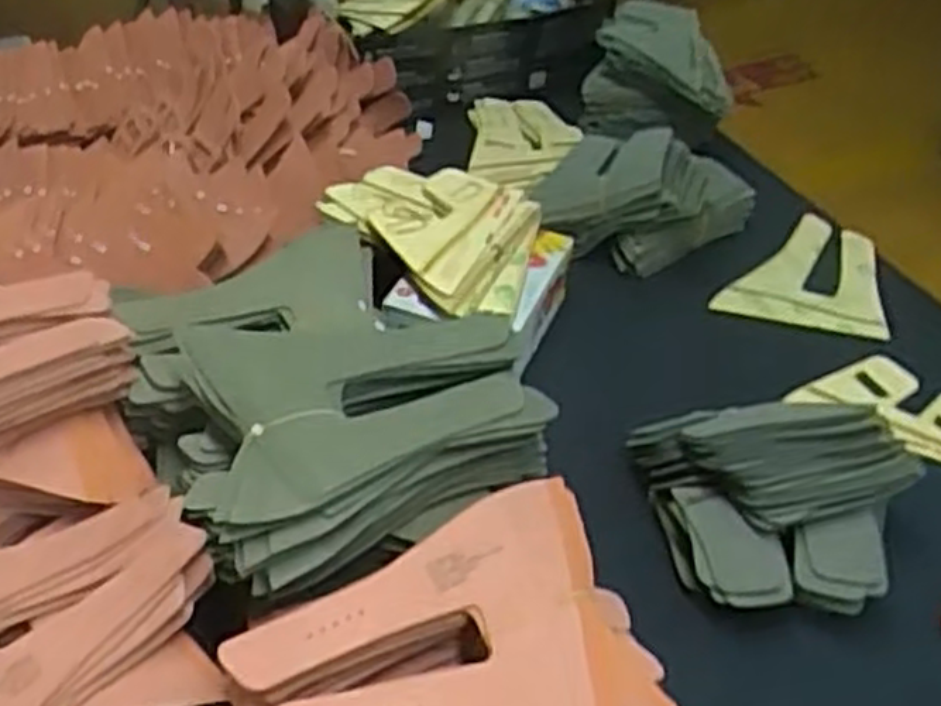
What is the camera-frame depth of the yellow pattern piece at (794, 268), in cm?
97.8
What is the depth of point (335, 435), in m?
0.628
